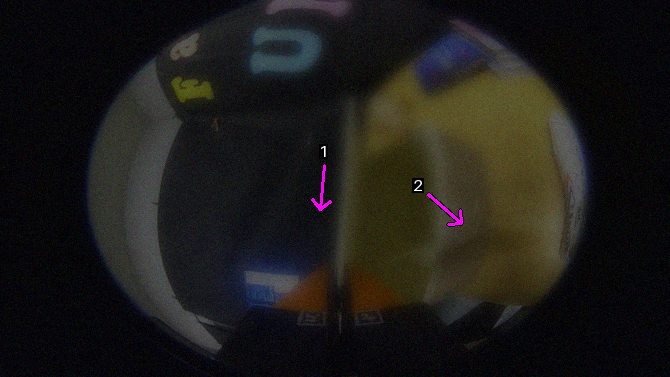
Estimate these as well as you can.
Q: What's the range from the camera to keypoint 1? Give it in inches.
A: 43.3
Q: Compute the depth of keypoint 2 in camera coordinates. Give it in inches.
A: 6.9
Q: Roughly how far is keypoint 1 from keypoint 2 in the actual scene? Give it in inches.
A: 38.1
